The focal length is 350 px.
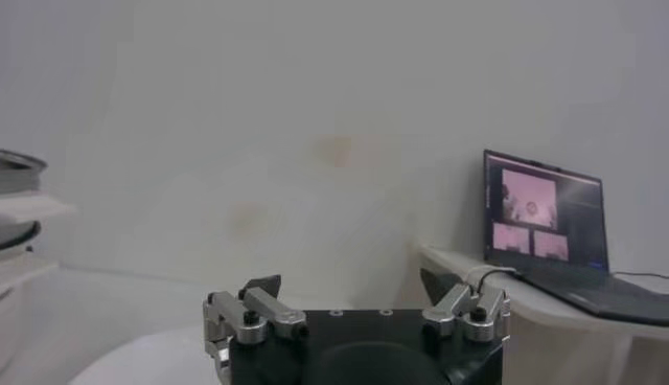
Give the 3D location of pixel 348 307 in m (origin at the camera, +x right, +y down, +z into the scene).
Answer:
(0.025, 0.239, 0.762)

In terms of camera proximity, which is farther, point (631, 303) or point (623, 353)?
point (623, 353)

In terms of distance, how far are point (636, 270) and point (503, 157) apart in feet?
1.85

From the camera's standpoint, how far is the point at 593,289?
23.71 inches

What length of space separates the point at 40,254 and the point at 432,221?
796 millimetres

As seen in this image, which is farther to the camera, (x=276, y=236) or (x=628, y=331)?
(x=276, y=236)

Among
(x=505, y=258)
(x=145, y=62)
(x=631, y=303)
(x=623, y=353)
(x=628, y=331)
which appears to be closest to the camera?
(x=628, y=331)

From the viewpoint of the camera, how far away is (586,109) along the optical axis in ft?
2.94

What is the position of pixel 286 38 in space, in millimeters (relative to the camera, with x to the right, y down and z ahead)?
(-103, -328, 702)

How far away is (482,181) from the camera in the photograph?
2.755ft

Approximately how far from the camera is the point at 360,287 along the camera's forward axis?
0.79 metres

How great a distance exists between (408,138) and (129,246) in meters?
0.62

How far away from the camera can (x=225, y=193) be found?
2.301ft

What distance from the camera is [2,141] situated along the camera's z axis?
60.3 cm

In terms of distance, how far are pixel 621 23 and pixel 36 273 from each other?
1.29 meters

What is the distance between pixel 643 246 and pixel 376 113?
0.88 metres

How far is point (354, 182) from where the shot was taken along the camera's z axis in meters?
0.77

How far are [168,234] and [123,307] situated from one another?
0.17m

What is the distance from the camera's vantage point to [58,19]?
0.60 meters

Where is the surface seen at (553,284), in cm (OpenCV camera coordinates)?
(37.9, 14.9, 59.7)

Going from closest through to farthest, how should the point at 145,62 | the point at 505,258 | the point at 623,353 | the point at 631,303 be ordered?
the point at 631,303
the point at 145,62
the point at 505,258
the point at 623,353

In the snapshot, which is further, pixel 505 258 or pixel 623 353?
pixel 623 353

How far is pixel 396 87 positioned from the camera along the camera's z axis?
768 millimetres
